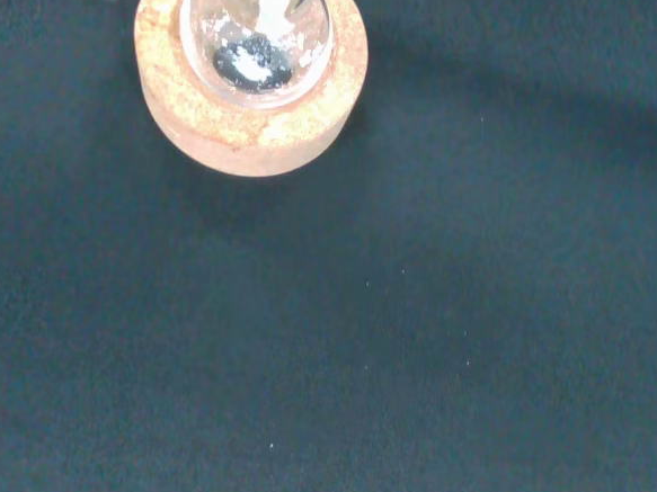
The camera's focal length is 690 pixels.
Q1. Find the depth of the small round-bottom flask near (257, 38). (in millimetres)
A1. The depth is 215 millimetres.

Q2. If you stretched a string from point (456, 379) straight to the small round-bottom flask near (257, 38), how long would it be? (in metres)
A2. Looks like 0.138 metres.

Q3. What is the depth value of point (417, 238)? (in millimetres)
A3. It's roughly 261 millimetres from the lens.

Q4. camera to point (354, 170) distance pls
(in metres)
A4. 0.262 metres or so.

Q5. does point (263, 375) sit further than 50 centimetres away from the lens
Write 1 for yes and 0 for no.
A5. 0

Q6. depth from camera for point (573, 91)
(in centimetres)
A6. The camera is 28.8 centimetres from point (573, 91).

